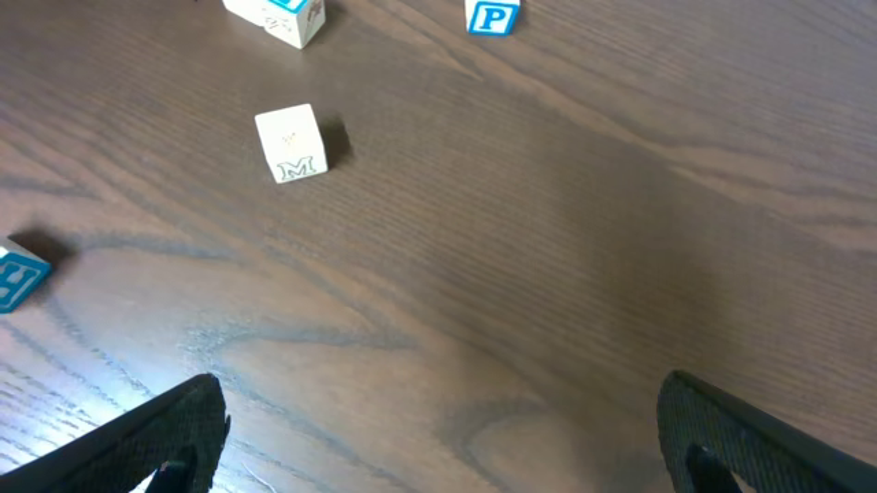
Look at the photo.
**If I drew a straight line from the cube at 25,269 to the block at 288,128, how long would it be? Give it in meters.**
Approx. 0.144 meters.

